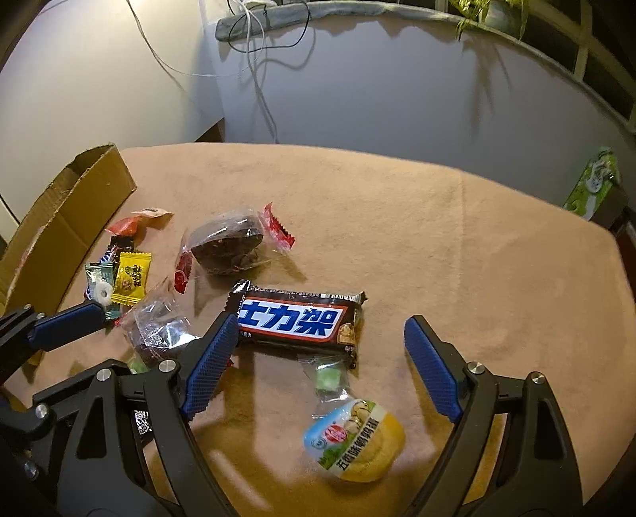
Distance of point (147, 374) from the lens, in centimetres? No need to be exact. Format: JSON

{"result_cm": 6}

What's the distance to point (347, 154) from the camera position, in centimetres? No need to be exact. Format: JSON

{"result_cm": 23}

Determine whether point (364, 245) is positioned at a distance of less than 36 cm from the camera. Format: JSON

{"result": true}

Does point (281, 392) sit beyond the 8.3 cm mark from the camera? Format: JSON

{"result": true}

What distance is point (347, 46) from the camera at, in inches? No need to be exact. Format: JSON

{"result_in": 16}

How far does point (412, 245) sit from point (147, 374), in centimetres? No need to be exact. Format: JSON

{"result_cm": 16}

